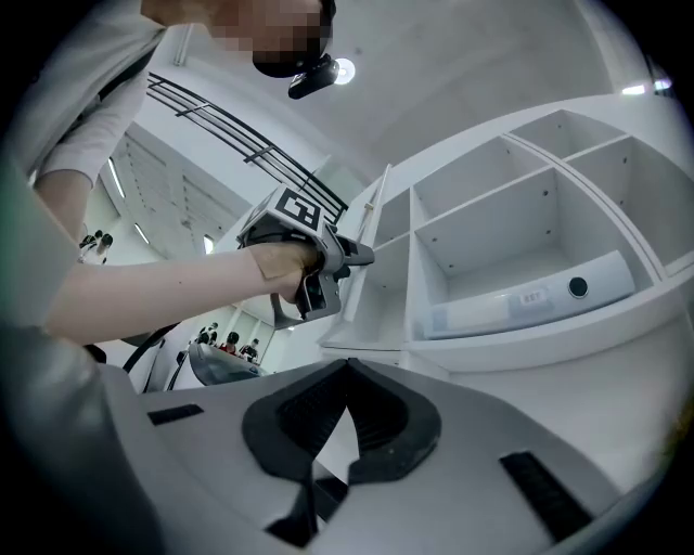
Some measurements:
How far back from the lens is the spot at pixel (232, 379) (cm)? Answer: About 51.0 centimeters.
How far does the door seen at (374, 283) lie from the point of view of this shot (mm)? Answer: I'd estimate 683 millimeters.
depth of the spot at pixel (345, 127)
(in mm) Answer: Somewhere near 2734 millimeters.
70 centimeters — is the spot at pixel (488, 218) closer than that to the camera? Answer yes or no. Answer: Yes
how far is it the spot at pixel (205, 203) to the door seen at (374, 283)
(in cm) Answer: It comes to 255.3 centimeters.
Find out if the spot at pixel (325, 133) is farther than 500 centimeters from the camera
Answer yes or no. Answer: No
